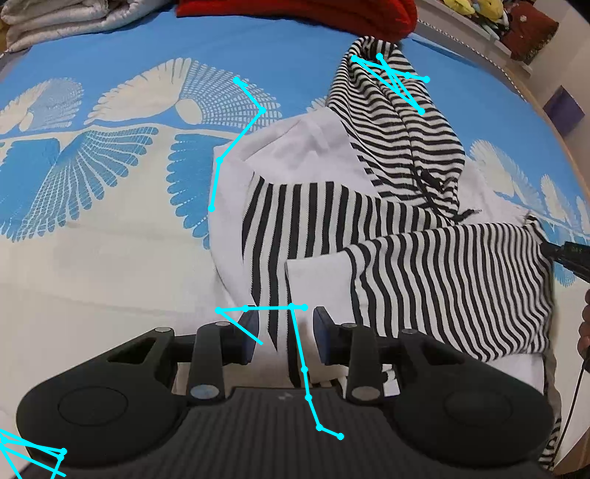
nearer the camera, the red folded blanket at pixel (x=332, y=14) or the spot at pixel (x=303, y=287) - the spot at pixel (x=303, y=287)
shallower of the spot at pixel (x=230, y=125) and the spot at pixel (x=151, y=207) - the spot at pixel (x=151, y=207)
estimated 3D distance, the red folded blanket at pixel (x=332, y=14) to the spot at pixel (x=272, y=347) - 65 centimeters
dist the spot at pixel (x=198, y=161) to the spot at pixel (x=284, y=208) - 11 centimeters
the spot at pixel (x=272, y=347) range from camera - 20 centimeters
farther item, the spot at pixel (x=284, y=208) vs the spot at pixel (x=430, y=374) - the spot at pixel (x=284, y=208)
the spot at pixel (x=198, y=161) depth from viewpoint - 27 centimeters
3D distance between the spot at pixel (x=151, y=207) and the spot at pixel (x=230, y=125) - 13 centimeters
